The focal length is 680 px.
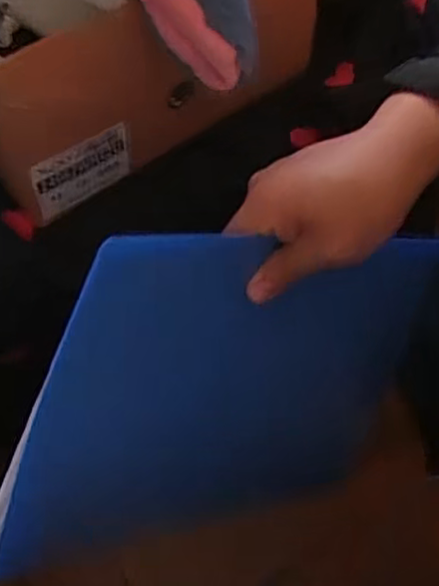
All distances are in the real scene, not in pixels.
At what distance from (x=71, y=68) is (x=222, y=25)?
0.11 m

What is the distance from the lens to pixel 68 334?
33.6cm

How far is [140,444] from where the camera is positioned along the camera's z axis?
0.42 m

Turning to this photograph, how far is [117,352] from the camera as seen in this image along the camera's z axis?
0.37 meters

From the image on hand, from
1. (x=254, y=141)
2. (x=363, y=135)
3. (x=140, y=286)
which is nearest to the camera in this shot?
(x=140, y=286)

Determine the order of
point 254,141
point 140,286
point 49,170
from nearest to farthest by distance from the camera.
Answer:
1. point 140,286
2. point 49,170
3. point 254,141

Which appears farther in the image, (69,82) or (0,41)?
(0,41)

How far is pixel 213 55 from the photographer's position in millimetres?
426

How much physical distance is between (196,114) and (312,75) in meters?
0.12

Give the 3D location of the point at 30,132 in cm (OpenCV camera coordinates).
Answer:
(-13.2, -11.2, 46.0)

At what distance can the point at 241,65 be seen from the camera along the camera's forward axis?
1.430 ft

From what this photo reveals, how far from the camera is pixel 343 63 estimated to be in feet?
1.92

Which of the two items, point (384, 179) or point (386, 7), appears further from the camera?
point (386, 7)

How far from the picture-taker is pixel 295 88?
581mm

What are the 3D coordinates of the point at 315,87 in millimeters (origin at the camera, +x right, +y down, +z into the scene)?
(83, -177, 579)

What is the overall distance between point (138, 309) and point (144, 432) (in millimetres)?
98

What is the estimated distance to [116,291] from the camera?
13.11 inches

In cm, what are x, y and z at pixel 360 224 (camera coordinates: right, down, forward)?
(7.6, -3.7, 36.7)

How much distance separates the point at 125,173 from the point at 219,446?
22.8 centimetres

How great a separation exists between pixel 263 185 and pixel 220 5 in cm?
13.1

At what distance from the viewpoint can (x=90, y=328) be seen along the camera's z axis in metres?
0.34

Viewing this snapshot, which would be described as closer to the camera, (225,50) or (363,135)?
(363,135)

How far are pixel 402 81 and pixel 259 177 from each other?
0.09 m
